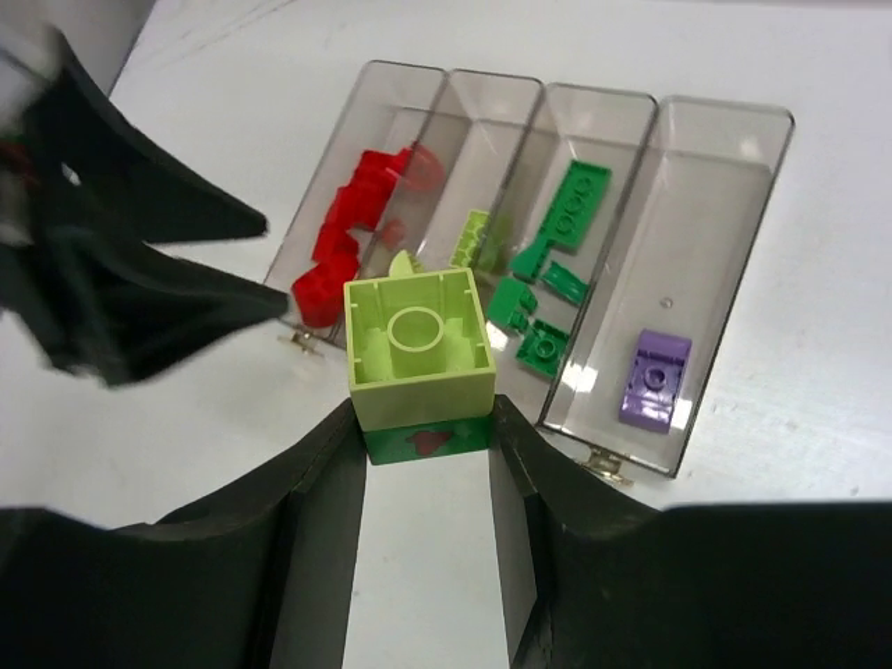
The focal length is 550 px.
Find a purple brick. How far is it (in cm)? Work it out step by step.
Location: (661, 354)
Endpoints: (642, 428), (666, 335)
Size in pixels = sqrt((666 - 642)^2 + (428 - 335)^2) = 96 px
Actual size ≈ 6.1 cm
Distance = focal length * actual size / size in pixels = 550 * 6.1 / 96 = 34.9 cm
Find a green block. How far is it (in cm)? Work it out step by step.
Location: (420, 356)
Endpoints: (408, 276), (428, 423)
Size in pixels = sqrt((428 - 408)^2 + (423 - 276)^2) = 148 px
Actual size ≈ 3.8 cm
Distance = focal length * actual size / size in pixels = 550 * 3.8 / 148 = 14.1 cm
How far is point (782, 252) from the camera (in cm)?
35.5
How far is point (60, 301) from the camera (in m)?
0.196
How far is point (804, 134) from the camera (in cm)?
36.8
